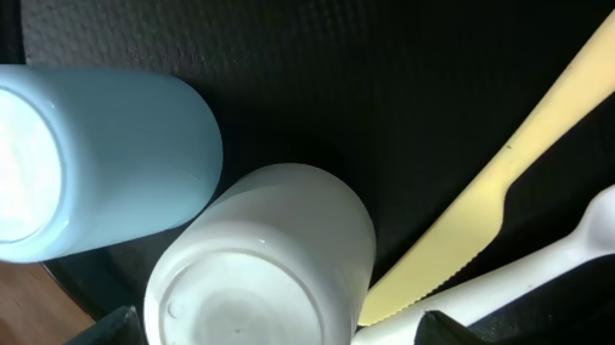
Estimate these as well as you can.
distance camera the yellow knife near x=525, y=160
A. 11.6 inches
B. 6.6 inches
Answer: B.
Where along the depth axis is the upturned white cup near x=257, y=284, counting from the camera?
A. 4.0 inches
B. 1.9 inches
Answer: A.
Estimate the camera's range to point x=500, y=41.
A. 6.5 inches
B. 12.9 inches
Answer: A.
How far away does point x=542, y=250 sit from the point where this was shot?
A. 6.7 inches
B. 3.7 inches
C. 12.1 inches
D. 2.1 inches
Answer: A.
